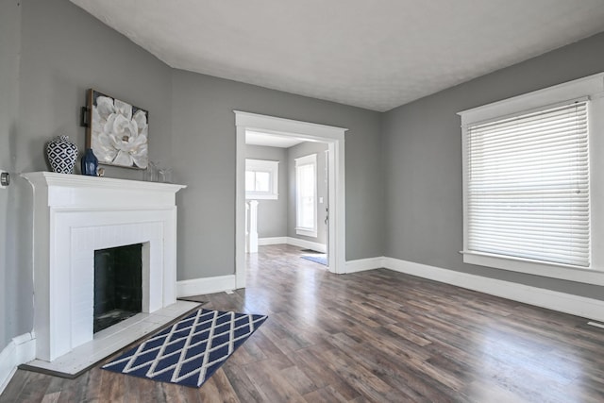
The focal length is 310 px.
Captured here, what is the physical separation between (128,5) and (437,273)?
179 inches

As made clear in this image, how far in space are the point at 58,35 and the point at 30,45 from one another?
0.26 meters

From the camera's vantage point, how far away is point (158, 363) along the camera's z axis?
6.56 feet

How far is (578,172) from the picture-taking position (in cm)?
293

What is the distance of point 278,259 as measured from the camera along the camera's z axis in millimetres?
5910

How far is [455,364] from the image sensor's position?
2.02 meters

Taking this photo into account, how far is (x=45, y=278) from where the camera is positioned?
2045 mm

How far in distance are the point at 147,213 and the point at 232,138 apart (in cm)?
147

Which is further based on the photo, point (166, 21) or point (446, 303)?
point (446, 303)

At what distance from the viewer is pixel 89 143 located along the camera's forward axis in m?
2.52

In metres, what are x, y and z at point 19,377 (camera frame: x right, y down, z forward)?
(-1.71, 1.06, 1.85)

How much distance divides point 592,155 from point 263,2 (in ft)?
10.6

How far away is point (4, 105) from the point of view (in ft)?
6.26

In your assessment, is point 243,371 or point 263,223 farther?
point 263,223

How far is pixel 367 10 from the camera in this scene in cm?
249

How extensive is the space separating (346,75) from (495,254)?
2.77 m

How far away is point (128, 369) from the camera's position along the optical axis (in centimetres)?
193

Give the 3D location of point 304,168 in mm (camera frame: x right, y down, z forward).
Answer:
(59, -824, 7613)

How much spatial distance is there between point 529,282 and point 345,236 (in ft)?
7.72

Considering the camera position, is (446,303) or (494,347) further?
(446,303)

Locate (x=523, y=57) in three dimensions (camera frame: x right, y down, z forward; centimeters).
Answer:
(236, -154, 325)

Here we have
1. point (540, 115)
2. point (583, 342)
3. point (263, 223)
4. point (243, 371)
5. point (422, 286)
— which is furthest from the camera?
point (263, 223)

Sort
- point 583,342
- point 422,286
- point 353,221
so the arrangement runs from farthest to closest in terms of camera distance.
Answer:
point 353,221, point 422,286, point 583,342
